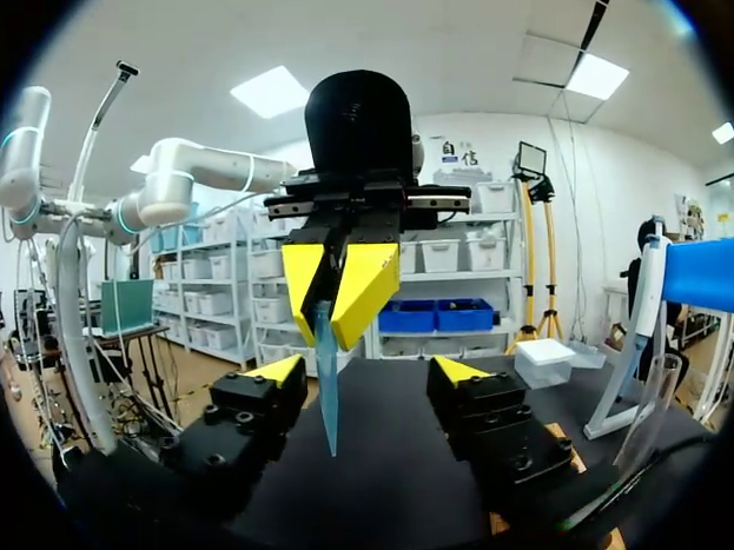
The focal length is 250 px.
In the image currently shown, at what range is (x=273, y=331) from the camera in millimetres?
2517

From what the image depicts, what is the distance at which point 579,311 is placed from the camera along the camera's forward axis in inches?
70.71

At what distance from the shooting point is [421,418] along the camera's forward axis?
361 mm

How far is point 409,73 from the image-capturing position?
61.82 inches

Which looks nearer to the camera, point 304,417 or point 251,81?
point 304,417

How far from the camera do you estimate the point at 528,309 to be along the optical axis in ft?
4.738

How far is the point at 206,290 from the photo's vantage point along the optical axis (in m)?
2.843

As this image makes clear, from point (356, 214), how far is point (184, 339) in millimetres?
3584

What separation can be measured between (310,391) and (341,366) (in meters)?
0.348

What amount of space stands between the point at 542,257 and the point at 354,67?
2369 millimetres

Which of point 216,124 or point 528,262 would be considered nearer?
point 528,262

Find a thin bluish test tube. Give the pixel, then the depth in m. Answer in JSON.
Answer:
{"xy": [326, 383], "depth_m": 0.087}

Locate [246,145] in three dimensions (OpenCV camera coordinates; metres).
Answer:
(-1.545, -1.650, 2.604)

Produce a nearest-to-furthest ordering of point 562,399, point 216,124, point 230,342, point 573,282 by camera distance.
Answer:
point 562,399 < point 573,282 < point 216,124 < point 230,342

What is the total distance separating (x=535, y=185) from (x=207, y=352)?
3774 mm

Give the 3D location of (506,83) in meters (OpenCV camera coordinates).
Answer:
(1.254, -1.725, 1.468)

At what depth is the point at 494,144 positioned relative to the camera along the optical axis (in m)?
2.019

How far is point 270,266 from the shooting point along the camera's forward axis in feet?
6.800
